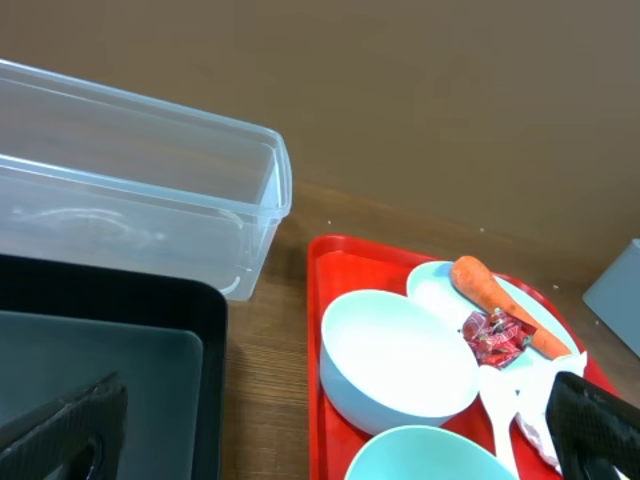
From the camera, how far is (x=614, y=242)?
0.708 m

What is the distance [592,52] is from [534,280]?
31.3 cm

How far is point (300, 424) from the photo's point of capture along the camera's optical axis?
0.288m

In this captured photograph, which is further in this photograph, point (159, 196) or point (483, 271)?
point (483, 271)

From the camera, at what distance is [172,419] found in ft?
0.865

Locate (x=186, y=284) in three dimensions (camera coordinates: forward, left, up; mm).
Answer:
(308, 93, -31)

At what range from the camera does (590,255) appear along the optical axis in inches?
28.28

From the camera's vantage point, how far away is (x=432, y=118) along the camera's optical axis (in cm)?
59.5

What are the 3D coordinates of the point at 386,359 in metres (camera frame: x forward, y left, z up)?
(0.353, -0.055, -0.098)

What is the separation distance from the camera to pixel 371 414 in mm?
267

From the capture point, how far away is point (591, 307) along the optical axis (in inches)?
21.94

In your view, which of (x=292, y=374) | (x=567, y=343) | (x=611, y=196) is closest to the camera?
(x=292, y=374)

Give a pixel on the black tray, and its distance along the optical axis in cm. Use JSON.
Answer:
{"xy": [47, 348], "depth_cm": 27.8}

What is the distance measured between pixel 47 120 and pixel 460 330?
17.61 inches

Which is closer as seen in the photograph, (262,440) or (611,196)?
(262,440)

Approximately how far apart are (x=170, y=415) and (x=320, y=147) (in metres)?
0.433

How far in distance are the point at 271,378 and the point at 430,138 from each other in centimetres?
42.9

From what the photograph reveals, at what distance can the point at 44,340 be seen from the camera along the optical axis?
28.3cm
